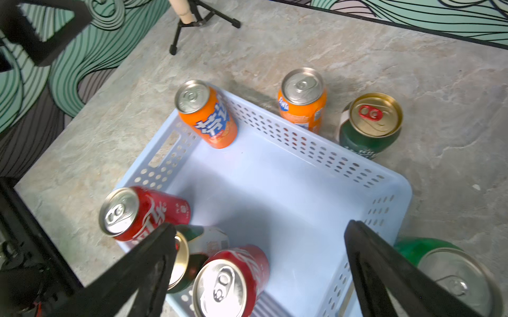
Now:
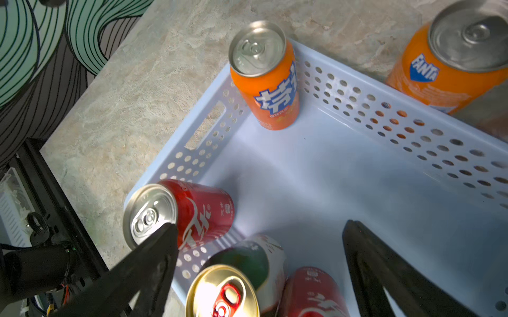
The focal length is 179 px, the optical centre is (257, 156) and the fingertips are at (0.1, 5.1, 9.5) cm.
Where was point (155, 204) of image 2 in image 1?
[123, 201]
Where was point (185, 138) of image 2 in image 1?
[148, 158]
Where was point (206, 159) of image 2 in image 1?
[167, 175]
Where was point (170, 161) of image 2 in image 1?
[136, 176]
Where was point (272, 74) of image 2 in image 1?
[202, 111]
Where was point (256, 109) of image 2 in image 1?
[201, 134]
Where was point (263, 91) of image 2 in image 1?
[198, 121]
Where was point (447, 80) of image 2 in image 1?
[293, 109]
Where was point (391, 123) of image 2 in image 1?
[286, 136]
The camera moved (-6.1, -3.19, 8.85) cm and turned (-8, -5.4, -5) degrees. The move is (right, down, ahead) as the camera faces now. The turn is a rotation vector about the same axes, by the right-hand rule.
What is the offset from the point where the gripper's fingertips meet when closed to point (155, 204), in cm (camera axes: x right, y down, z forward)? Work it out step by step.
Match in image 1: (123, 201)
Lens distortion: small
Without the rotation = (123, 201) rotated by (8, 5.4, 5) degrees = (148, 163)
Parallax in y = 163 - 204 = -41 px
Pixels from centre = 163 - 156 = 7 px
Depth = (focal length · move down - pixels from centre · move ahead) / parallax = (179 · (-3.19) - 7 · 8.85) / (-41) = (-571.01 - 61.95) / (-41) = -632.96 / (-41) = 15.4 cm
Right of the camera ≈ -8.8 cm
Down from the camera ≈ 3.8 cm
From the fingertips = (right, down, depth) - fingertips = (-8.8, 3.8, 15.4) - (0.1, 5.1, 9.5) = (-8.9, -1.3, 5.9) cm
Would the fingertips close on that exact spot? no
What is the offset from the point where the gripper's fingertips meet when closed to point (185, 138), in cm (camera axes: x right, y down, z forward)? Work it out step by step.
Match in image 1: (148, 158)
Lens distortion: small
Without the rotation = (148, 158) rotated by (8, 5.4, 5) degrees = (170, 125)
Parallax in x = 170 - 185 = -15 px
Pixels from centre = 170 - 257 = -87 px
Depth = (focal length · move right - pixels from centre · move ahead) / parallax = (179 · (-6.1) - (-87) · 8.85) / (-15) = (-1091.9 - (-769.95)) / (-15) = -321.95 / (-15) = 21.5 cm
Right of the camera = (x - centre x) · depth / focal length = (185 - 257) · 21.5 / 179 = -8.6 cm
Down from the camera = (y - centre y) · depth / focal length = (138 - 156) · 21.5 / 179 = -2.2 cm
From the fingertips = (right, down, depth) - fingertips = (-8.6, -2.2, 21.5) - (0.1, 5.1, 9.5) = (-8.7, -7.3, 12.0) cm
Would the fingertips close on that exact spot? no
